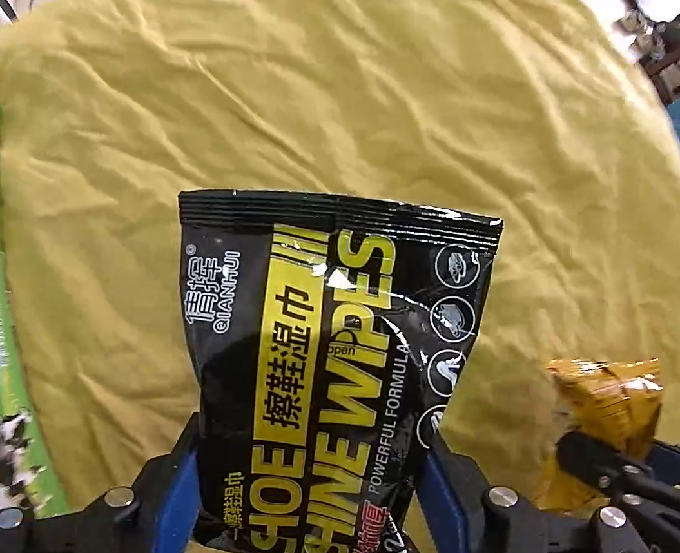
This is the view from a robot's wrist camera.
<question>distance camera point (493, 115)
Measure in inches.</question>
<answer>Point (493, 115) sits about 8.3 inches away.</answer>
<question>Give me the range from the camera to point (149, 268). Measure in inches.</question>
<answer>About 7.0 inches from the camera.</answer>
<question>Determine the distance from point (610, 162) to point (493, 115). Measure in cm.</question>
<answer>approx 9.5 centimetres</answer>
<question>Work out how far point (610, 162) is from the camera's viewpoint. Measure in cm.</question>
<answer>Roughly 21.7 centimetres.</answer>
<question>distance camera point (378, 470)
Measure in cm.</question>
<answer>8.6 centimetres, roughly.</answer>
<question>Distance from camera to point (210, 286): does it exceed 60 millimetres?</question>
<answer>yes</answer>
